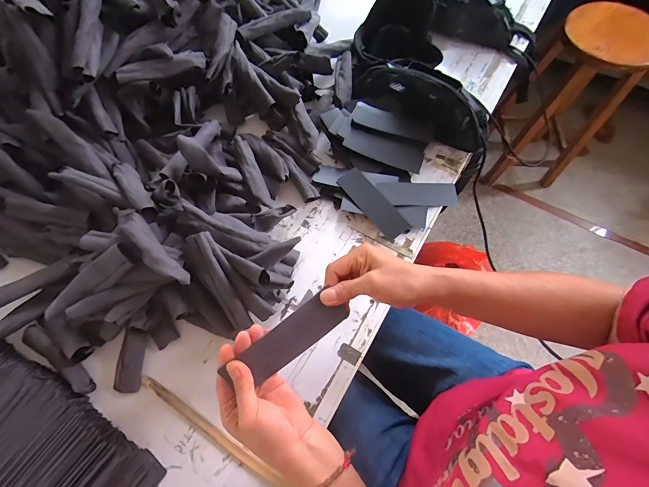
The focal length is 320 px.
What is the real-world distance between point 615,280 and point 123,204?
1.755 m

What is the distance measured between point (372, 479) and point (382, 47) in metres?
0.821

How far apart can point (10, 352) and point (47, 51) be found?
1.526 feet

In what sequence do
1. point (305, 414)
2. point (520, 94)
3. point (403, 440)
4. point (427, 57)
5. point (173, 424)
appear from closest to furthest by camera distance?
point (305, 414)
point (173, 424)
point (403, 440)
point (427, 57)
point (520, 94)

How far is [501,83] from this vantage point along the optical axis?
69.7 cm

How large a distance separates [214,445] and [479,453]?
340 mm

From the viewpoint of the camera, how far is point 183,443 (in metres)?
0.443

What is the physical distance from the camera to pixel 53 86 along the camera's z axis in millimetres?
523

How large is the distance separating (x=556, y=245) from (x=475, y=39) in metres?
1.009

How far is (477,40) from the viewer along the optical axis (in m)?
0.743

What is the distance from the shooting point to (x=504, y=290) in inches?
14.04

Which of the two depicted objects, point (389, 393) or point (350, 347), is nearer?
point (350, 347)

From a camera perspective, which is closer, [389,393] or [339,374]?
[339,374]

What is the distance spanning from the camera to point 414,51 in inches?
27.67

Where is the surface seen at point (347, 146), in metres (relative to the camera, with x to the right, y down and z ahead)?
(0.043, -0.178, 0.588)

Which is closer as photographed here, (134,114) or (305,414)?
(305,414)

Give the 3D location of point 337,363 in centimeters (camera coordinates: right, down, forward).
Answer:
(2.0, 17.9, 47.7)

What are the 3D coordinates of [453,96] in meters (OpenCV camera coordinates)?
(0.224, -0.254, 0.554)

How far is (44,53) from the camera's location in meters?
0.502

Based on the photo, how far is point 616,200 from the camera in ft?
4.643

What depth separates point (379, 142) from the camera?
0.590 metres

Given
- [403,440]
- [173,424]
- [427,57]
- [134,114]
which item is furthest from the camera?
[427,57]

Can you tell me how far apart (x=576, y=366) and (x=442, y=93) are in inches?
18.11
